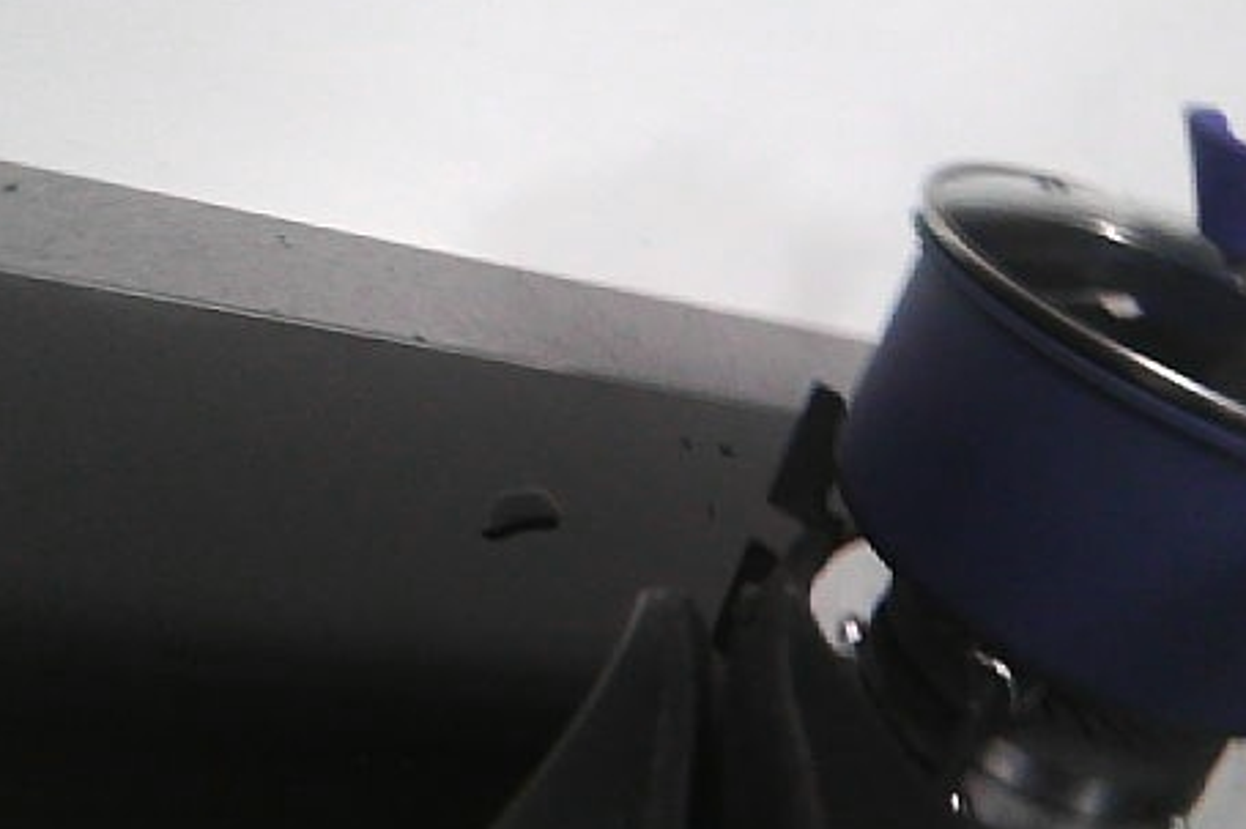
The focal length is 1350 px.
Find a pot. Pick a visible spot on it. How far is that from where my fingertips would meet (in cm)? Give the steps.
Where the fingertips would meet: at (719, 687), depth ≈ 11.6 cm
Pot: at (1151, 452), depth ≈ 30.3 cm
Forward = object depth − fingertip depth = 30.3 − 11.6 = 18.7 cm
Right of the fingertips ≈ 9.6 cm
Down from the fingertips ≈ 0.0 cm
Distance = √(forward² + right² + down²) = √(18.7² + 9.6² + 0.0²) = 21.0 cm
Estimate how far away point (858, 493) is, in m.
0.386
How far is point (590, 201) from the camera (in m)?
0.601
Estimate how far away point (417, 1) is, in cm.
54.1
